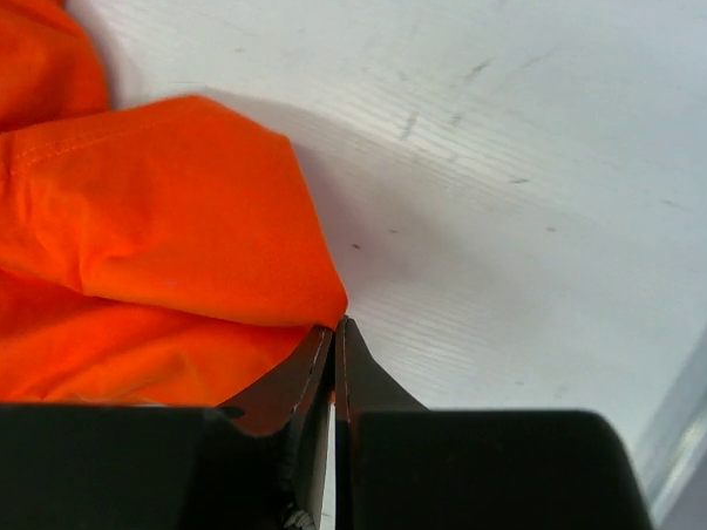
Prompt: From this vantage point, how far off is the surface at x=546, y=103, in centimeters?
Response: 23.2

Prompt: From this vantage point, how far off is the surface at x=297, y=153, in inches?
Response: 9.9

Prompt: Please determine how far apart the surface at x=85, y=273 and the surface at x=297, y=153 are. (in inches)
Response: 4.7

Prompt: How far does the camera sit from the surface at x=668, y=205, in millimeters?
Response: 235

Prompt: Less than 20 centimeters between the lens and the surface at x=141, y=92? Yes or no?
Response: No

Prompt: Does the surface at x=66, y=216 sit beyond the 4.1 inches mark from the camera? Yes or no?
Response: Yes

